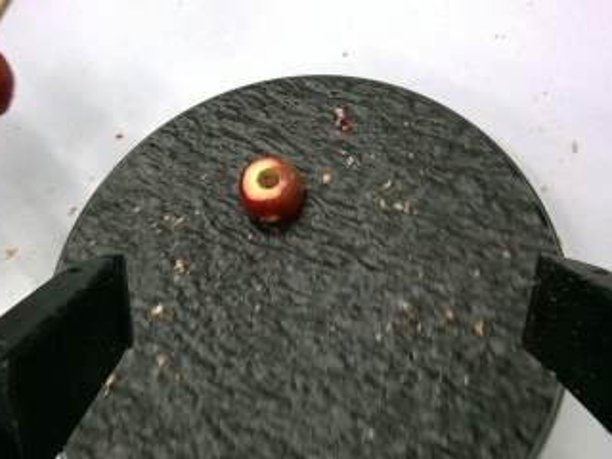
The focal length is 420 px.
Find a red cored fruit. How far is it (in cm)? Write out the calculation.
Location: (270, 186)
Opposite edges: (271, 155), (271, 222)
Apparent span = 222 - 155 = 67 px
Actual span ≈ 3.0 cm
Distance from the camera = focal length * actual span / apparent span = 420 * 3.0 / 67 = 18.8 cm
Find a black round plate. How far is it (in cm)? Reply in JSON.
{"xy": [329, 329], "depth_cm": 16.7}
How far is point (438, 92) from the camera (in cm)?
21.7
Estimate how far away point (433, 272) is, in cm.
16.5
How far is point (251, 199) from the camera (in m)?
0.182
